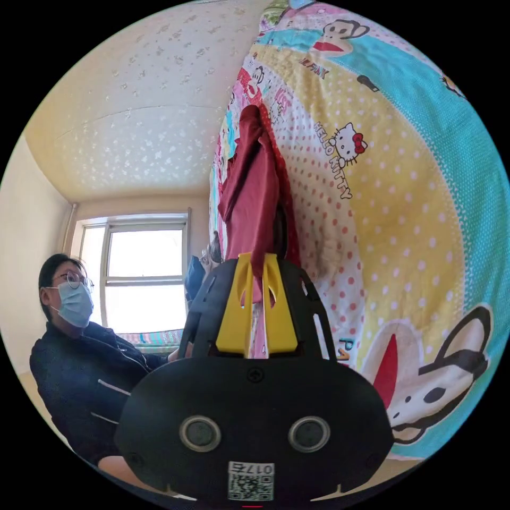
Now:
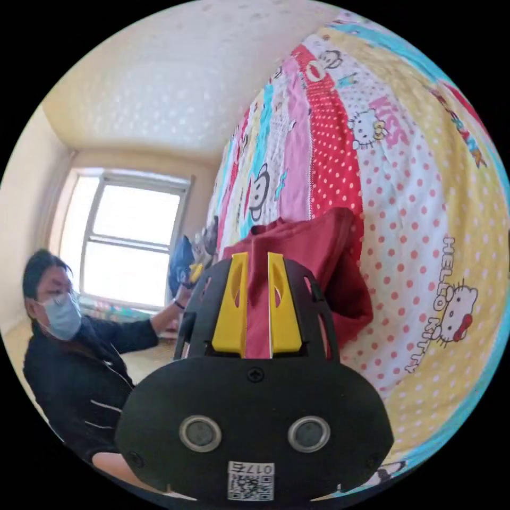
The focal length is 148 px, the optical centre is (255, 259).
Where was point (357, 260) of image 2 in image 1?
[288, 176]
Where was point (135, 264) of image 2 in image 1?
[152, 298]
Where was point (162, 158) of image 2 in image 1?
[158, 198]
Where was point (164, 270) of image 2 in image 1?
[182, 299]
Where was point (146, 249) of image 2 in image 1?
[160, 282]
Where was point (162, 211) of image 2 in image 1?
[168, 246]
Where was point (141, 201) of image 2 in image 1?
[147, 241]
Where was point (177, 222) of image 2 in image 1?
[184, 253]
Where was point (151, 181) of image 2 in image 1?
[152, 221]
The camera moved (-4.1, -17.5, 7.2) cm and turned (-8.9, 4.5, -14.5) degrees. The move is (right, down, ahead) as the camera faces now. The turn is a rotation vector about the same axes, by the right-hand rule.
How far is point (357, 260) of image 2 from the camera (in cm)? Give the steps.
Match in image 1: (288, 176)
Lens distortion: too large to triangulate
Estimated depth ~ 15.7 cm
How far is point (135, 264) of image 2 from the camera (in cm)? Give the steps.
Match in image 1: (152, 298)
Lens distortion: too large to triangulate
Estimated depth ~ 157.6 cm
